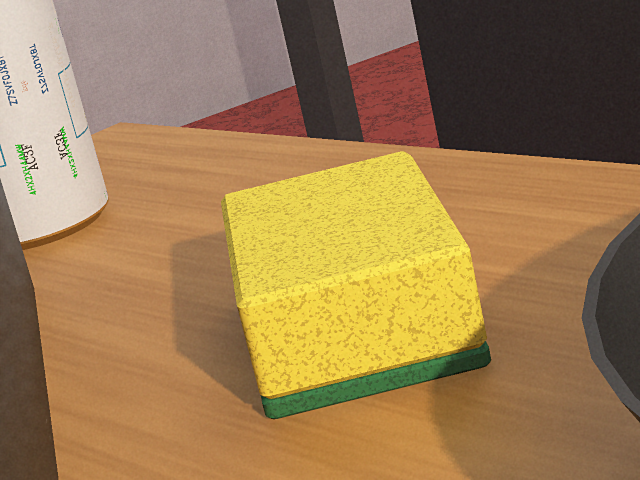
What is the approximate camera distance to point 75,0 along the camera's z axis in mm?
4015

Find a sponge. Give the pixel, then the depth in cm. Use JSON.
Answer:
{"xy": [351, 285], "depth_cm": 40.3}

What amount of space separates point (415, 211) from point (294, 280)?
0.051 m

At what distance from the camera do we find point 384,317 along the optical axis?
16.03 inches

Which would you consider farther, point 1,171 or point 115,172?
point 115,172

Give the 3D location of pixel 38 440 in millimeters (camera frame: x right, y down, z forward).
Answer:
(-73, 52, 379)

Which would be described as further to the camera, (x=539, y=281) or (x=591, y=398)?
(x=539, y=281)

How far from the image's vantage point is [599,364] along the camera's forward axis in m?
0.305

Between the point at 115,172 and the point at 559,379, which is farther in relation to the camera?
the point at 115,172

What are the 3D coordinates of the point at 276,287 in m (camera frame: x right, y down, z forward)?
(-0.012, 0.013, 0.406)

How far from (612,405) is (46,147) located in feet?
0.978

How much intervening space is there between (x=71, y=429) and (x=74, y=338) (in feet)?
0.236

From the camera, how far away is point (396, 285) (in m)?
0.404

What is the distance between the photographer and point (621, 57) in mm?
839

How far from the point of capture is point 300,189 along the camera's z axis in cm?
48.2

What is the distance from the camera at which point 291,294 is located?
402mm

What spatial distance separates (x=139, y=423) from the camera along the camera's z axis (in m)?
0.432

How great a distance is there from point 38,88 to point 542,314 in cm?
25.0
